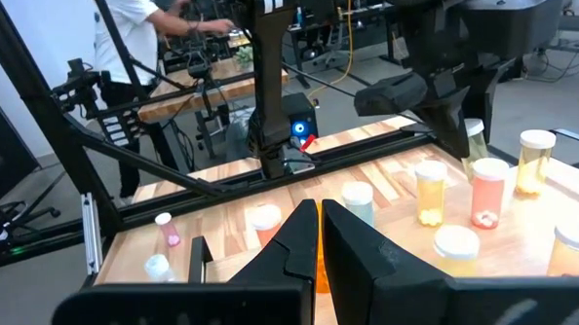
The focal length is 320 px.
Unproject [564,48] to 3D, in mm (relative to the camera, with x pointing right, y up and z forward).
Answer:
(2650, 1101, 2975)

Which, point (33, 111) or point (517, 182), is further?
point (33, 111)

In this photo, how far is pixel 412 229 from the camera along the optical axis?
0.305m

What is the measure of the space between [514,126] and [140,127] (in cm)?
260.4

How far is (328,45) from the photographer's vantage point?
15.336ft

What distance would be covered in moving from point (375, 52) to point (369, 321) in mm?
5268

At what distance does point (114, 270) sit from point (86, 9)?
3878mm

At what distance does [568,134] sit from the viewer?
2035 mm

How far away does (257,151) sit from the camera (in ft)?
2.166

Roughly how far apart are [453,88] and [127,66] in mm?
1712

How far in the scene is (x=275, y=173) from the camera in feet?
2.275

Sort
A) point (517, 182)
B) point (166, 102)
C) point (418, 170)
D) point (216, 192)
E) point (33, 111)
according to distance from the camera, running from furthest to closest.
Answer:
point (166, 102), point (216, 192), point (33, 111), point (517, 182), point (418, 170)

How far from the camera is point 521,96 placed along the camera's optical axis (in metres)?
2.799

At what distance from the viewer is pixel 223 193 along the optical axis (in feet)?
2.254

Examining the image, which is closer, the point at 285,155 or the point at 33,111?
the point at 33,111

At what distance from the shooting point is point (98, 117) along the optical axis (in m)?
1.642

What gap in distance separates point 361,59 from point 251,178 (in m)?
4.571

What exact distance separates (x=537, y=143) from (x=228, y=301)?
34.4cm

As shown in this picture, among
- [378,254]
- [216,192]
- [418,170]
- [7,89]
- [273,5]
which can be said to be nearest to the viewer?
[378,254]

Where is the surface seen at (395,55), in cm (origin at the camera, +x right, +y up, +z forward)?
(155.1, 156.5, 461.0)

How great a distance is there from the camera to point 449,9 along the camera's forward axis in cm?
23.9

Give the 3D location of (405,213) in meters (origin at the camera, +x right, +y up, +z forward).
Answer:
(0.121, -0.053, 0.326)

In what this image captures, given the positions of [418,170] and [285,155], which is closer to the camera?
[418,170]
